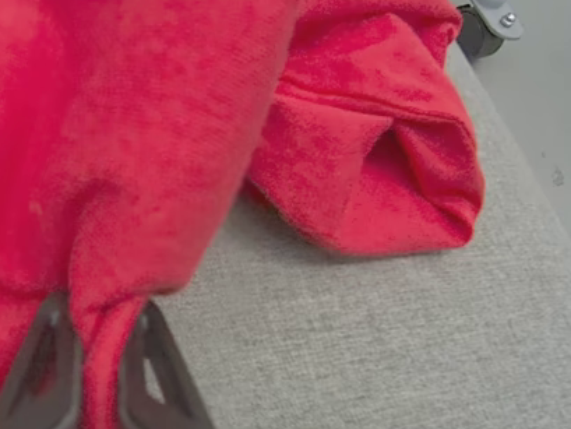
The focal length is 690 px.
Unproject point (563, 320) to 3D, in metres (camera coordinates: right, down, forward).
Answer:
(0.080, 0.032, 0.235)

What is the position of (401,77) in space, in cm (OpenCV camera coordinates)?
(3.1, -3.8, 21.4)

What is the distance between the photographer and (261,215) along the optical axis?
0.206 meters

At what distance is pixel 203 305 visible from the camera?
0.181 m

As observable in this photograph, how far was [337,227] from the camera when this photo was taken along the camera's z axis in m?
0.205

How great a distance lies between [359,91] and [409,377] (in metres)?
0.078

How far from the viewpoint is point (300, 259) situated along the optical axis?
20.4cm

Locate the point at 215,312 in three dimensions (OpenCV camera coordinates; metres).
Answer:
(-0.017, 0.026, 0.182)

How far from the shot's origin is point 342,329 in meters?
0.197

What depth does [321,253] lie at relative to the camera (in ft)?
0.682

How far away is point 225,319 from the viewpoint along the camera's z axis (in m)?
0.182

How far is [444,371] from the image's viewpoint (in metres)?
0.206

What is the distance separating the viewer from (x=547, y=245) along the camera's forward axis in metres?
0.250
